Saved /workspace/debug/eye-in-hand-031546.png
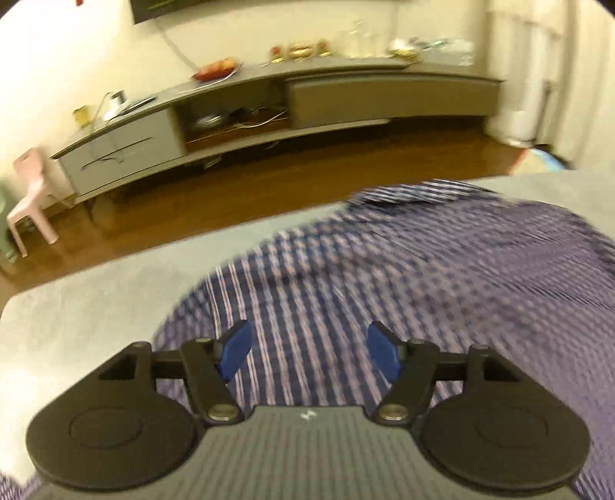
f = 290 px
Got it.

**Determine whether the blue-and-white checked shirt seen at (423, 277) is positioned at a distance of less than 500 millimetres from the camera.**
Yes.

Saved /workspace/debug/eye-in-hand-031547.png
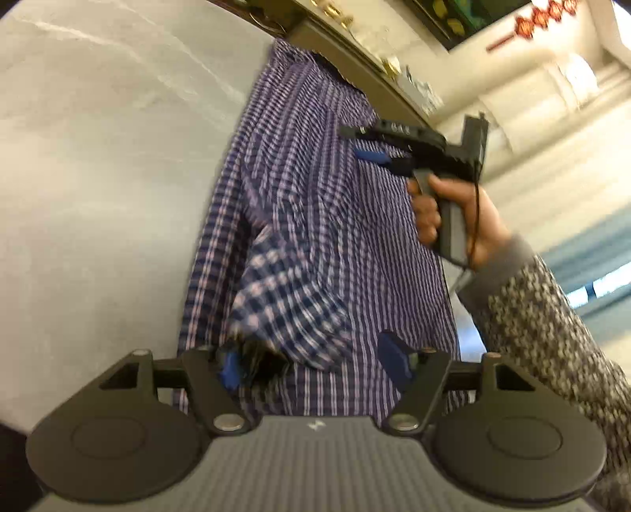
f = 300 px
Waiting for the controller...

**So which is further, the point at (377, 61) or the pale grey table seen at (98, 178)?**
The point at (377, 61).

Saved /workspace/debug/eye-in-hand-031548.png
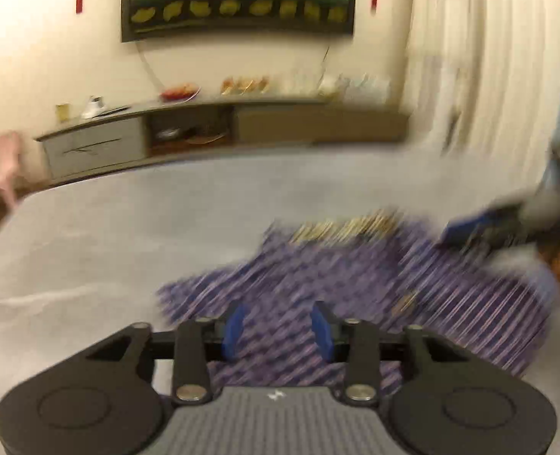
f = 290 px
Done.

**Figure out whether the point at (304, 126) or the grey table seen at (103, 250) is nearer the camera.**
The grey table seen at (103, 250).

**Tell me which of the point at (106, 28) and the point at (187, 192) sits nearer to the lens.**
The point at (187, 192).

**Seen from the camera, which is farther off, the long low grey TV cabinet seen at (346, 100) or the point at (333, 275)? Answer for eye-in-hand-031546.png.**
The long low grey TV cabinet seen at (346, 100).

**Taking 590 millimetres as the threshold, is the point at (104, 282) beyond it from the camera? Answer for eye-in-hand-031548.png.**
No.

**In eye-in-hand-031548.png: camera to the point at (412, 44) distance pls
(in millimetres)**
About 1446 millimetres.

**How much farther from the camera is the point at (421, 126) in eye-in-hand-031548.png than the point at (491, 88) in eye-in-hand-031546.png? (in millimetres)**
623 millimetres.

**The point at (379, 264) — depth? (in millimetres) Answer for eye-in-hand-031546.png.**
About 239 millimetres.

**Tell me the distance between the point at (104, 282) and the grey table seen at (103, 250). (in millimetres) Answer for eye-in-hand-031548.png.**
About 66 millimetres.

